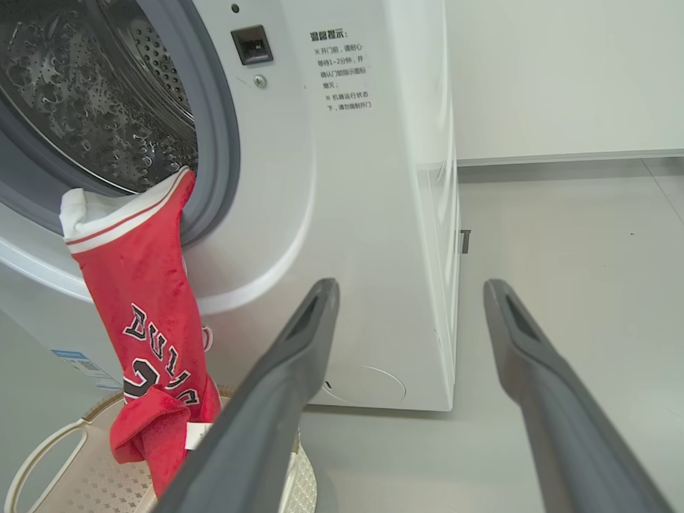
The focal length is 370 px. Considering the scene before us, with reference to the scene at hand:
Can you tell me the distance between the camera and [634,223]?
65.6cm

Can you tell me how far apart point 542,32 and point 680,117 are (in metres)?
0.336

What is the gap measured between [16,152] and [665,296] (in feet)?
2.812

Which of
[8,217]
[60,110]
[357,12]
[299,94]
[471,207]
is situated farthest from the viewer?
[471,207]

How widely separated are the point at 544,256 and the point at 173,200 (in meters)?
0.604

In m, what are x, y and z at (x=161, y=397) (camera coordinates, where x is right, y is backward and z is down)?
(-0.156, -0.335, 0.123)

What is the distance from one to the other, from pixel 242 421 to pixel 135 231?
1.120 ft

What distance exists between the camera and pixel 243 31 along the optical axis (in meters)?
0.236

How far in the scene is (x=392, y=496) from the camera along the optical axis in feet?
1.337

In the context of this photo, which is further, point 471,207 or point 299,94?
point 471,207

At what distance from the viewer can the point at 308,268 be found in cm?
32.4

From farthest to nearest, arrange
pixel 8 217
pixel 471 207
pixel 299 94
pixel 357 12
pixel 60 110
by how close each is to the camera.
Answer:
pixel 471 207
pixel 60 110
pixel 8 217
pixel 299 94
pixel 357 12

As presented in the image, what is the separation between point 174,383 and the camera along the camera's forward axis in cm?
34.7

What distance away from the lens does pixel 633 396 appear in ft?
1.349

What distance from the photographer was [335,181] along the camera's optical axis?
26.4 cm

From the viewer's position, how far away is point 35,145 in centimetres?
43.5

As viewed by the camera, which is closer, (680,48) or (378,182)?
(378,182)

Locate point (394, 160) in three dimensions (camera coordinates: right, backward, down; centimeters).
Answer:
(3.4, -24.5, -6.3)

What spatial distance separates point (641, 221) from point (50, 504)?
0.978 meters

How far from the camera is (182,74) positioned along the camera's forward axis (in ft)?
0.851

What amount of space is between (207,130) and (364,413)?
397mm

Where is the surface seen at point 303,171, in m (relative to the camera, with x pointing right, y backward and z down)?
(-0.027, -0.280, -0.061)

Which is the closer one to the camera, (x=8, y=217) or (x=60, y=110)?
(x=8, y=217)
